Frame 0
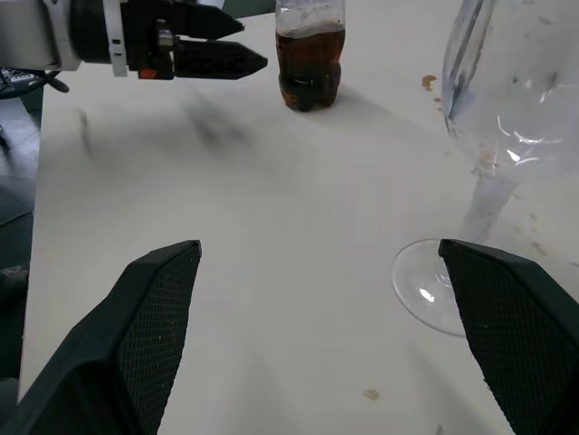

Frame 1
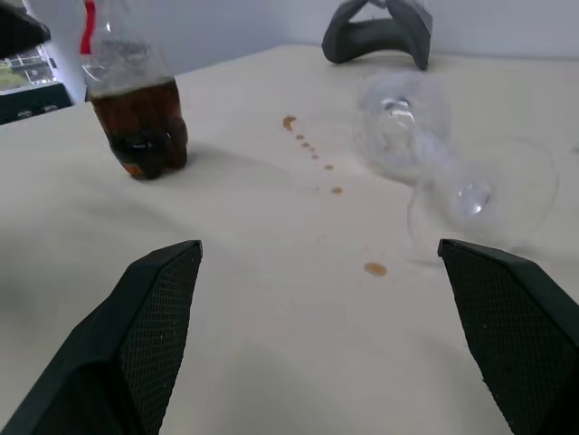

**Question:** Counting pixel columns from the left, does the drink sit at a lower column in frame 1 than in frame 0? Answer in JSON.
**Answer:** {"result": "yes"}

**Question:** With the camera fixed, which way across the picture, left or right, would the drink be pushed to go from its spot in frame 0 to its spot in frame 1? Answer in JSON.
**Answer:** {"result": "left"}

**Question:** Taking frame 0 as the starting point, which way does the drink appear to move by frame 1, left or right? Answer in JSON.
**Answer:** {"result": "left"}

